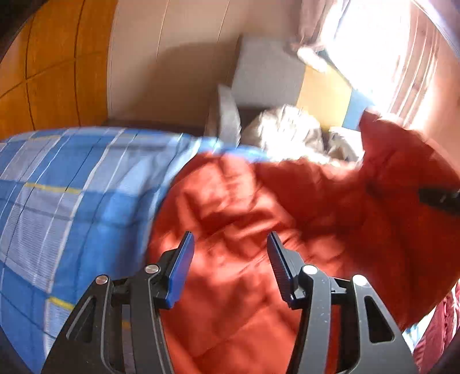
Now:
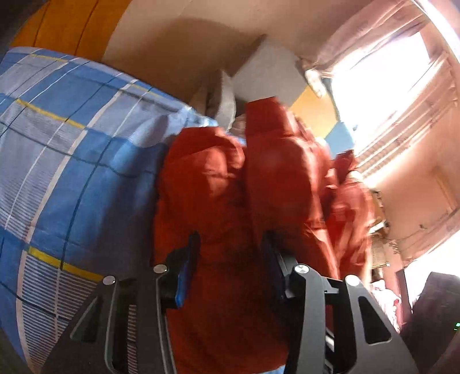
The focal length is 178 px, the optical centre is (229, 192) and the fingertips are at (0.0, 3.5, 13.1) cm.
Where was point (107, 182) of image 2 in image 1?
[103, 235]
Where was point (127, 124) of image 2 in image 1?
[116, 176]
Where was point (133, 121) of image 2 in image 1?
[122, 172]
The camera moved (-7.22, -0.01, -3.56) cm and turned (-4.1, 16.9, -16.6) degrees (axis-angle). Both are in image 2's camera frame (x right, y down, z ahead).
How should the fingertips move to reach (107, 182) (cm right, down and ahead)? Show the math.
Same point in image 1: (103, 235)
Lens distortion: too large to triangulate
Depth ≈ 15.4 cm
Right of the camera ≈ -12.7 cm
Down from the camera ≈ -1.0 cm
Offset = (right, down, depth) − fingertips = (-12.7, -1.0, 15.4) − (0.0, 3.5, 13.1) = (-12.7, -4.5, 2.3) cm
Would closing now pinch that exact spot? no
